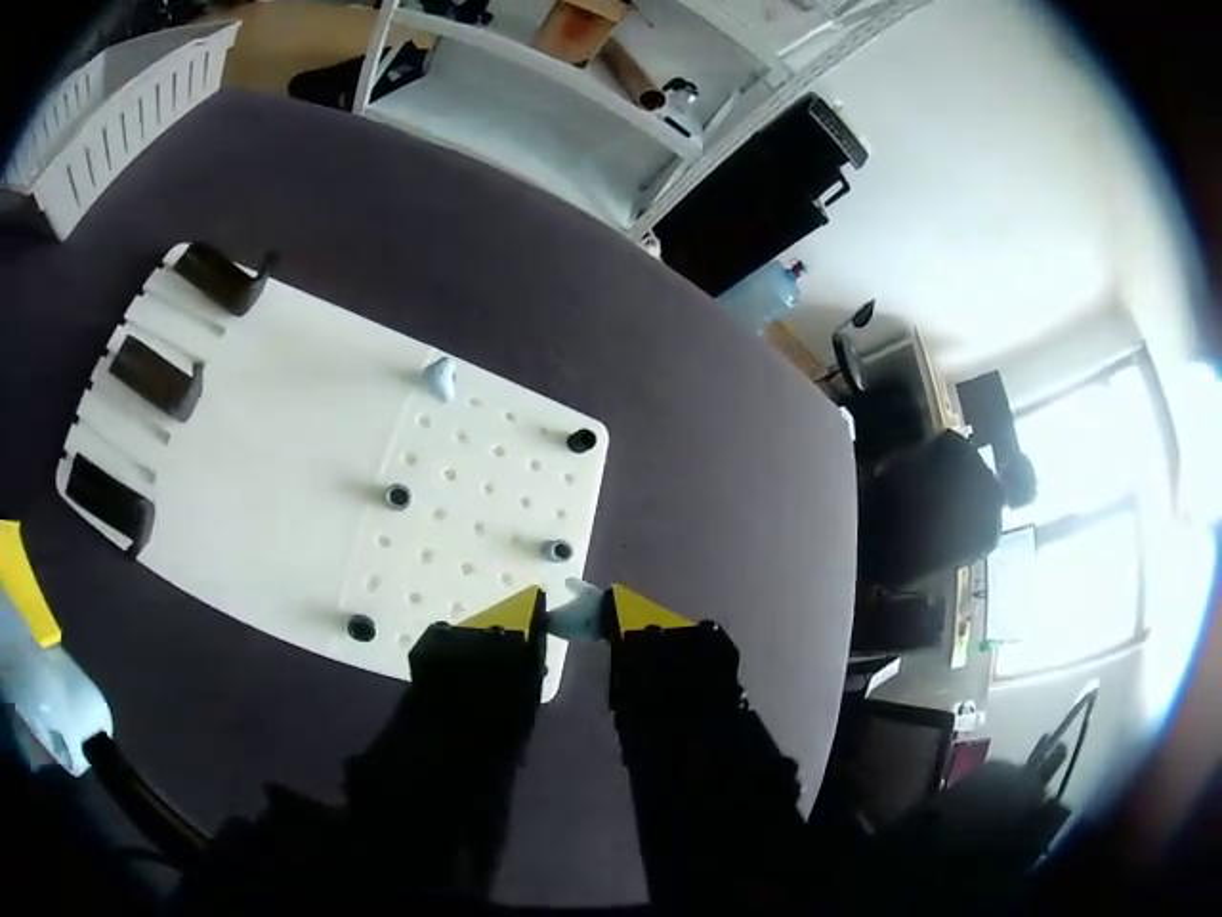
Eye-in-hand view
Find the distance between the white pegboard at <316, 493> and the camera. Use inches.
The z-distance from the camera to the white pegboard at <316, 493> is 5.7 inches.
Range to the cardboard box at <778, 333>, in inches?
The distance from the camera to the cardboard box at <778, 333> is 75.4 inches.
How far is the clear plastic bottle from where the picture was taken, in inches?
Looking through the camera, the clear plastic bottle is about 55.7 inches away.
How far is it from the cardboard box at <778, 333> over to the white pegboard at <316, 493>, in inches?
The direct distance between the cardboard box at <778, 333> and the white pegboard at <316, 493> works out to 86.0 inches.
